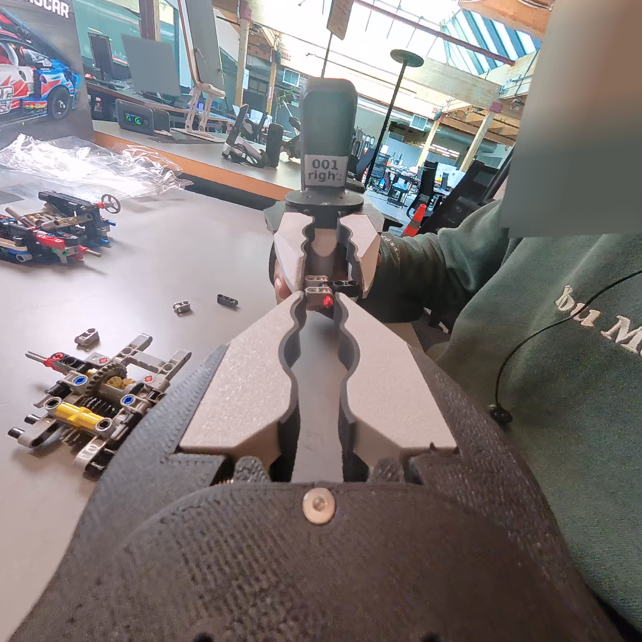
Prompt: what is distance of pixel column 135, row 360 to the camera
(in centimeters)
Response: About 18.9 cm.

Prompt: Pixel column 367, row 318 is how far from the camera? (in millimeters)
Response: About 110 mm.

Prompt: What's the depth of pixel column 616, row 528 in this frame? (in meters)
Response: About 0.132 m.

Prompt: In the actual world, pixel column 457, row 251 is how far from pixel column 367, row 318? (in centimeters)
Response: About 33.7 cm.

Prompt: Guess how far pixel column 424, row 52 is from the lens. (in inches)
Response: About 196.2 in.

